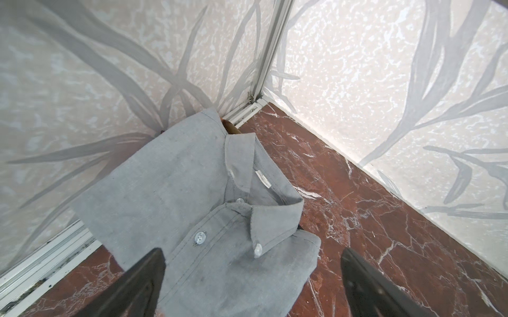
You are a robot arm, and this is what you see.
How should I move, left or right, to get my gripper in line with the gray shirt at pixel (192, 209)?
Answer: left
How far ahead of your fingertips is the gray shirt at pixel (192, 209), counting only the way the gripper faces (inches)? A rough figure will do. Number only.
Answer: 4
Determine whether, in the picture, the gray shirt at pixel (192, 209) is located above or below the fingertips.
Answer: above
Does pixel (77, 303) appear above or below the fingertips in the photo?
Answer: below
